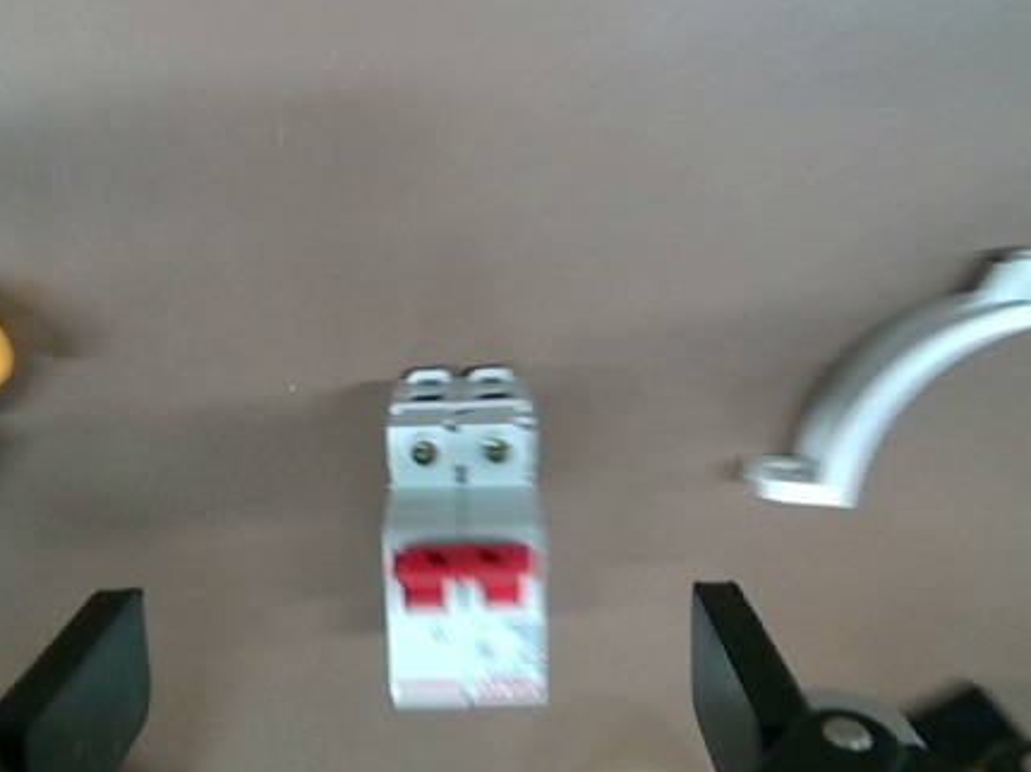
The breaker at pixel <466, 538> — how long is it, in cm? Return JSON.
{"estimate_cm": 8.6}
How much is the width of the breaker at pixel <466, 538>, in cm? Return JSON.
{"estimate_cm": 3.7}
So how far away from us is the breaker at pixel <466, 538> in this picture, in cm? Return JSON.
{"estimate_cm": 20.7}
